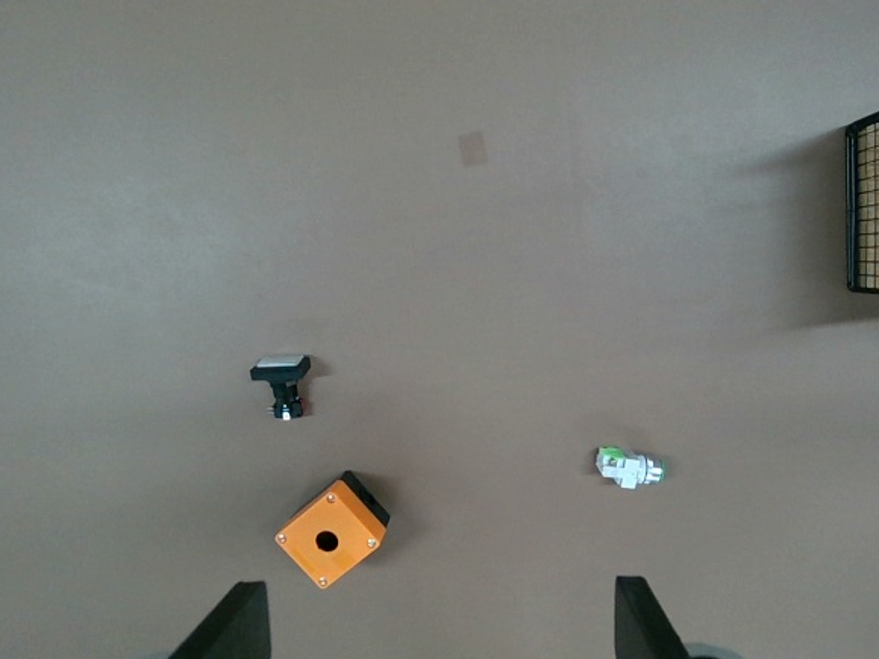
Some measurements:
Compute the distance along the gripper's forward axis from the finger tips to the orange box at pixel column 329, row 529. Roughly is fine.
38 centimetres.
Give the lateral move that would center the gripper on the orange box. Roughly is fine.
Left 14 centimetres.
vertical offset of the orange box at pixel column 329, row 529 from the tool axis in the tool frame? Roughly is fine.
Down 12 centimetres.
